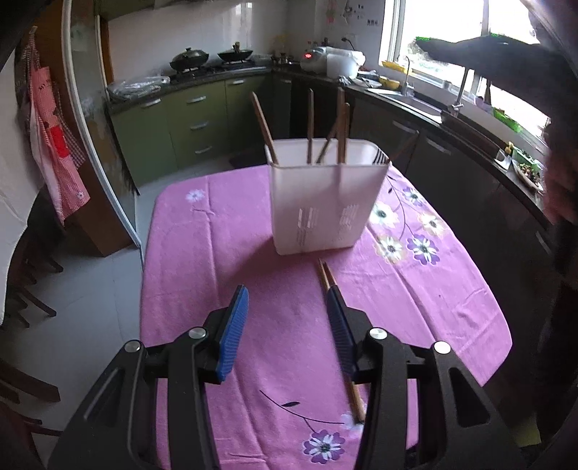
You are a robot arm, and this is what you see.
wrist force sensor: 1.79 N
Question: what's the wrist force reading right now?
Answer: The wrist force sensor reads 1.79 N.

Question: Is the separation between the sink at pixel (415, 103) and the camera under 70 cm? (Y/N)
Answer: N

Question: In terms of distance to the camera, which is greater: the spot at pixel (102, 269) or the white utensil holder at pixel (325, 203)?
Answer: the spot at pixel (102, 269)

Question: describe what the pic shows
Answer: A kitchen seen over blue-tipped gripper fingers, with a purple flowered tablecloth holding a white container of sticks and a couple of loose sticks.

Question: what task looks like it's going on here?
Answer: sorting sticks into a white container

